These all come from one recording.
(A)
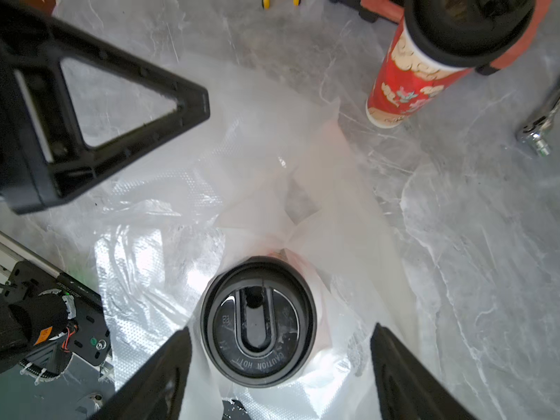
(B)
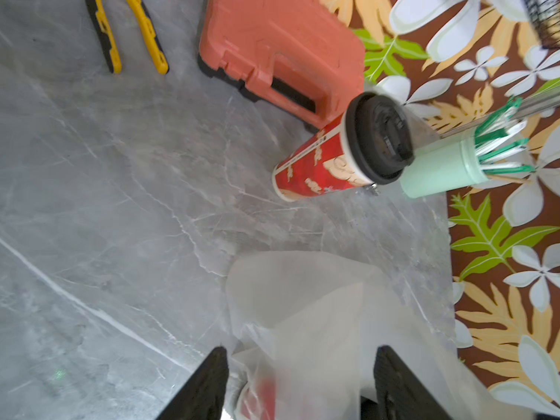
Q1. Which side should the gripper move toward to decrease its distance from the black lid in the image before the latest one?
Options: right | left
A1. right

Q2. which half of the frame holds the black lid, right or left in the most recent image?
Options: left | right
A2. right

